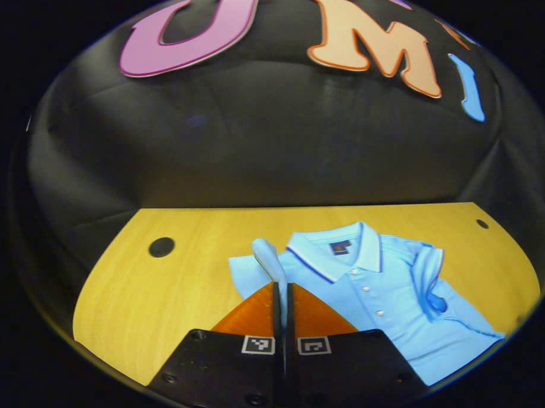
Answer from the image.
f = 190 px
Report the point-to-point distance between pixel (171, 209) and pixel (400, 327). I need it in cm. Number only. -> 49.9
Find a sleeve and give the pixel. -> (268, 259)
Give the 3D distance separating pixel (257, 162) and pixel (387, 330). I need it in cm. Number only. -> 36.6
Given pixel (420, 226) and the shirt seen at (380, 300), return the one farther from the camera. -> pixel (420, 226)
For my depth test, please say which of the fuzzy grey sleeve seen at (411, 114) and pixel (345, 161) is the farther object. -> not in the image
